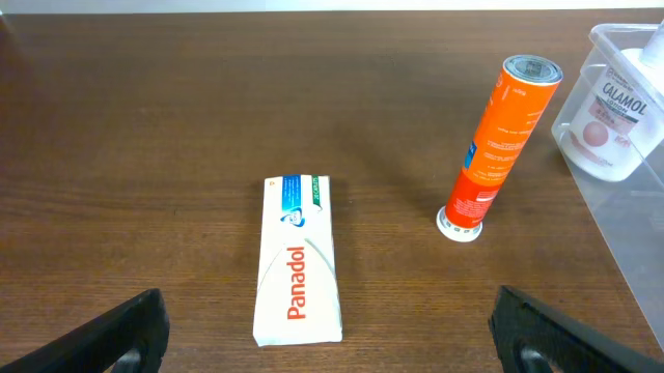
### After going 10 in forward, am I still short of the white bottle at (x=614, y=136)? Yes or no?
No

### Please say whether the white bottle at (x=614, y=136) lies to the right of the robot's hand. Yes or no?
Yes

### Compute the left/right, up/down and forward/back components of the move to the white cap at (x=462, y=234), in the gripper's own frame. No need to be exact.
In the end effector's own frame, reaching the white cap at (x=462, y=234) takes a move of 10 cm to the right, 7 cm down and 15 cm forward.

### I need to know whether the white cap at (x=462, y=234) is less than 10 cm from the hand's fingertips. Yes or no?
No

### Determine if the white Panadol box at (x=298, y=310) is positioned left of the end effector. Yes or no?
Yes

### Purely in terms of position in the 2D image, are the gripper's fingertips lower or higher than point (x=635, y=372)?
The gripper's fingertips are higher in the 2D image.

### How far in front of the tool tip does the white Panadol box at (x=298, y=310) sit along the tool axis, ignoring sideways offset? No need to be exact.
Something like 8 cm.

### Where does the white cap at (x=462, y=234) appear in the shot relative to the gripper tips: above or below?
The white cap at (x=462, y=234) appears above the gripper tips in the shot.

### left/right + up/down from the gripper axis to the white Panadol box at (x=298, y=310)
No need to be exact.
It's 2 cm to the left and 8 cm down.

